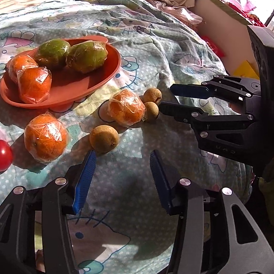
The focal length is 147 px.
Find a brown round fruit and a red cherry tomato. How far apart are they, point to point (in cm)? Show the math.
Brown round fruit: at (104, 139), depth ≈ 13.0 cm
Red cherry tomato: at (0, 155), depth ≈ 9.3 cm
Difference in the image plane ≈ 9.3 cm
Depth difference = 13.0 - 9.3 = 3.7 cm
Distance = √(difference in the image plane² + depth difference²) = √(9.3² + 3.7²) = 10.0 cm
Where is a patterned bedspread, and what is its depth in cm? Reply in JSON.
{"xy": [146, 50], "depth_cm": 21.9}
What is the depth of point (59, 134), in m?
0.113
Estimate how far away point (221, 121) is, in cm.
11.5
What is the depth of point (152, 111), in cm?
16.3
